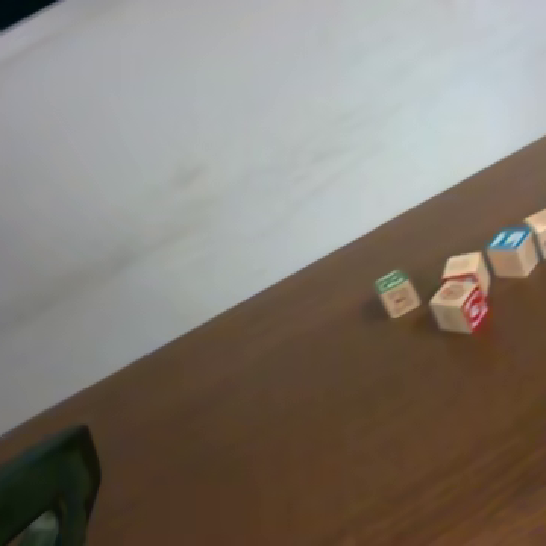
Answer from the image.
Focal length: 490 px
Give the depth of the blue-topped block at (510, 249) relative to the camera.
40.9 cm
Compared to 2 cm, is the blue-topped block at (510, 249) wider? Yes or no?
yes
